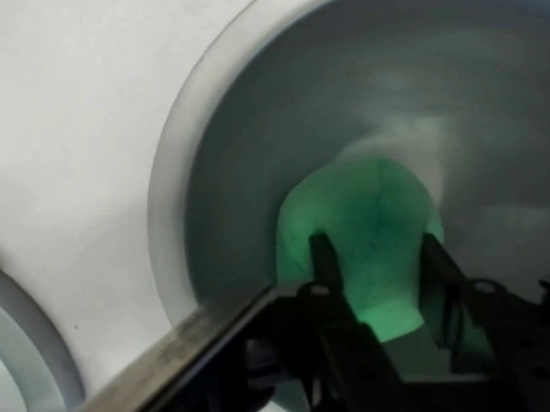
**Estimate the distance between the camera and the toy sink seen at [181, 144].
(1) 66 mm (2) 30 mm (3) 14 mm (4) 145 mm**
4

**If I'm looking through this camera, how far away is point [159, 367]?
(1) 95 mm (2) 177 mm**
1

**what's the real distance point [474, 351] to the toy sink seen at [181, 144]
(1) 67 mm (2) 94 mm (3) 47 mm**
2

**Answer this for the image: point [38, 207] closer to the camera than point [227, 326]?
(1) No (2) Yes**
1

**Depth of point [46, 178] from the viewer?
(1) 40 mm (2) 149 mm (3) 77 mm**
2

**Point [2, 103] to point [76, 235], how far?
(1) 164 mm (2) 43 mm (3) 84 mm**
2

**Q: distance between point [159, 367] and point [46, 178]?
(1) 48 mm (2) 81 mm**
2

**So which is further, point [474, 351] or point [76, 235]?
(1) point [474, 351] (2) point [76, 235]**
2

